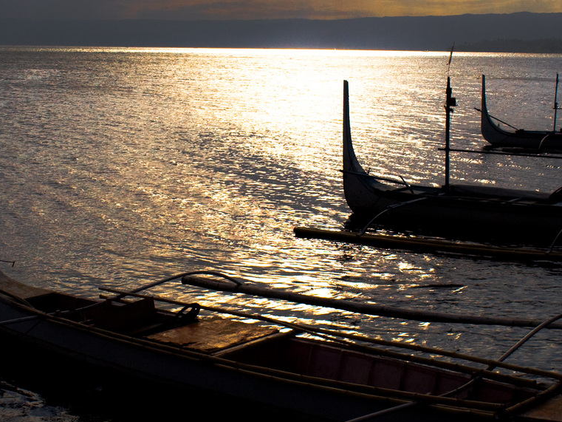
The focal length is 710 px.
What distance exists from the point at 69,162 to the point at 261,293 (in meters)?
26.2

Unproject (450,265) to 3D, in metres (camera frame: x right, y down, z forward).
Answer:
(4.96, 1.58, 21.63)

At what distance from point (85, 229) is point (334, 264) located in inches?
338

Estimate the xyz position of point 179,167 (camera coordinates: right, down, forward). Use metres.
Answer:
(-5.28, -2.28, 36.78)

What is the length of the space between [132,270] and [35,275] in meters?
2.61

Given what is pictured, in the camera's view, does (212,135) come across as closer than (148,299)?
No

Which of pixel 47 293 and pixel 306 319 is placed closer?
pixel 47 293

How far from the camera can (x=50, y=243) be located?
21.9 m

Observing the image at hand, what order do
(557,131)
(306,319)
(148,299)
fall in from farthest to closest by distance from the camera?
(557,131) > (306,319) > (148,299)

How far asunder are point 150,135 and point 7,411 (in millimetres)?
38470

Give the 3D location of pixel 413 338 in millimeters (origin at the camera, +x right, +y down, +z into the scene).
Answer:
(2746, 2633, 15432)

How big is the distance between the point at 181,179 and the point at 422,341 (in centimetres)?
2012

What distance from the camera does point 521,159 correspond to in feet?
145

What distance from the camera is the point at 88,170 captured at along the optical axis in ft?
113

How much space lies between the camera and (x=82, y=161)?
3678 centimetres

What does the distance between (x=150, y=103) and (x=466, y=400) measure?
7228 centimetres

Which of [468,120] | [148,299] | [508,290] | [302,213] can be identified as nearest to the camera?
[148,299]

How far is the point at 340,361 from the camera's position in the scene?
11282mm

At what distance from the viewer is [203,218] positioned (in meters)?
25.8

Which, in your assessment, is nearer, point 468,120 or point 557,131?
point 557,131

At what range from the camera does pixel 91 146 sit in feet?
138

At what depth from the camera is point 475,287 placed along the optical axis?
19454 mm

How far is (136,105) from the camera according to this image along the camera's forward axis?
74.1 m
